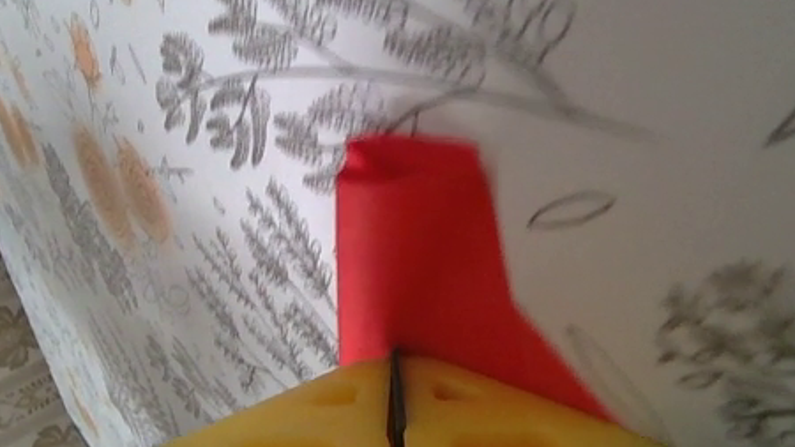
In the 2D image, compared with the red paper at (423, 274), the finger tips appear lower.
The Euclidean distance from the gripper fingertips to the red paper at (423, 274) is 2.1 centimeters.
